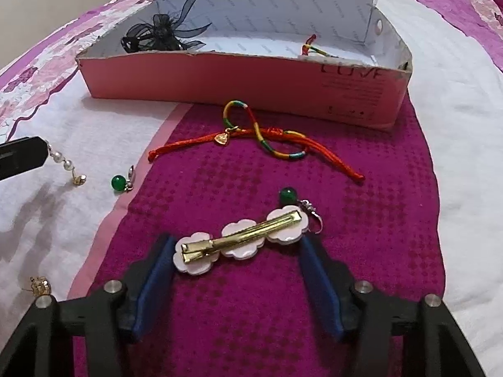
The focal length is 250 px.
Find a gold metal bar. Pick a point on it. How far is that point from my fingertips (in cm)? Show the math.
Where the fingertips would meet: at (238, 243), depth ≈ 12.9 cm
Gold metal bar: at (200, 249), depth ≈ 10.7 cm
Forward = object depth - fingertip depth = 10.7 - 12.9 = -2.2 cm
Right of the fingertips ≈ -1.7 cm
Down from the fingertips ≈ -0.4 cm
Straight-line distance = sqrt(forward^2 + right^2 + down^2) = sqrt((-2.2)^2 + (-1.7)^2 + (-0.4)^2) = 2.8 cm
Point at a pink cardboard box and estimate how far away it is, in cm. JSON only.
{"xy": [262, 12], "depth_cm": 25.5}
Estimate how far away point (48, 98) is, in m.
0.24
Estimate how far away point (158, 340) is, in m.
0.09
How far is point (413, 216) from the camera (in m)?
0.11
